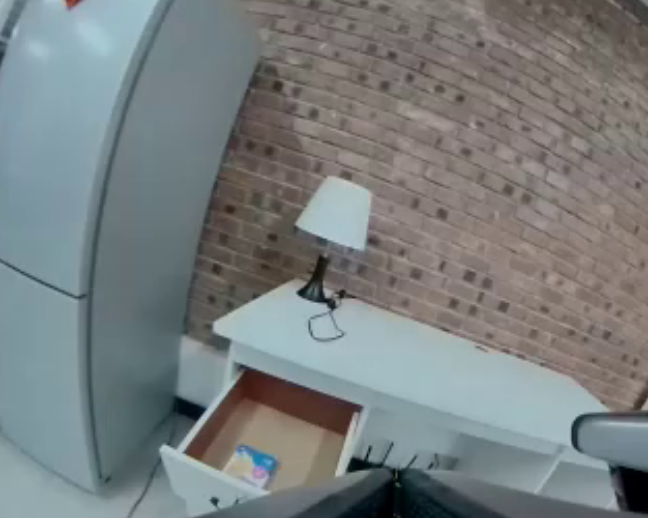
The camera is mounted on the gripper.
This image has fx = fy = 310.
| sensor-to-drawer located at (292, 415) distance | 72.3 centimeters |
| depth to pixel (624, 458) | 10.5 centimeters |
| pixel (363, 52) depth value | 106.9 centimeters |
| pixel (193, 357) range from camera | 124.7 centimeters |
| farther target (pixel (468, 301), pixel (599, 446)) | pixel (468, 301) |
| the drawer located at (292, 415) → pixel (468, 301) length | 76.0 centimeters |
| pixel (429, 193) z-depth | 107.6 centimeters |
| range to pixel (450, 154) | 105.1 centimeters |
